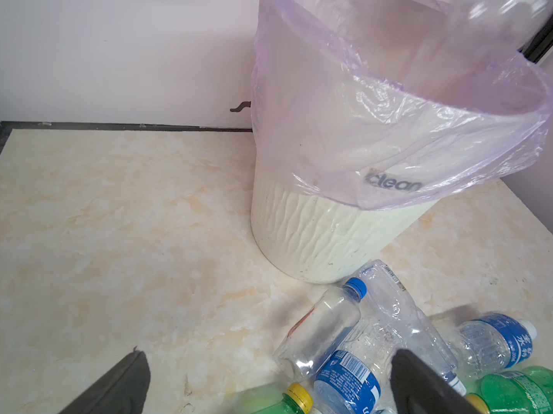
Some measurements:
**Question:** Estimate the vertical offset, in the tool frame, from the end-effector axis to the green bottle at [528, 399]. Measure in cm. Answer in a sentence.
**Answer:** The TCP, moving up or down in the tool frame to center on the green bottle at [528, 399], needs to go 23.4 cm down.

**Question:** Estimate the vertical offset, in the tool frame, from the end-effector axis to the yellow cap at [297, 393]. Measure in cm. Answer in a sentence.
**Answer:** The TCP, moving up or down in the tool frame to center on the yellow cap at [297, 393], needs to go 19.9 cm down.

**Question:** Could you work out how far sideways the hand needs to shift to line up with the yellow cap at [297, 393]? Measure in cm. Answer in a sentence.
**Answer:** The side offset from the fingertips to the yellow cap at [297, 393] works out to 3.5 cm right.

**Question:** How far does the arm still need to advance before the fingertips are even with the green bottle at [528, 399]? Measure in cm. Answer in a sentence.
**Answer:** Projected onto the approach axis, the distance from the fingertips to the green bottle at [528, 399] comes to 12.2 cm.

**Question:** Determine if the green bottle at [528, 399] is positioned left of the end effector. (yes/no)
**Answer:** no

**Question:** How much more forward travel do the fingers need to be level with the yellow cap at [297, 393]? Measure in cm. Answer in a sentence.
**Answer:** Along the tool axis, the yellow cap at [297, 393] sits beyond the tool tip by 11.2 cm.

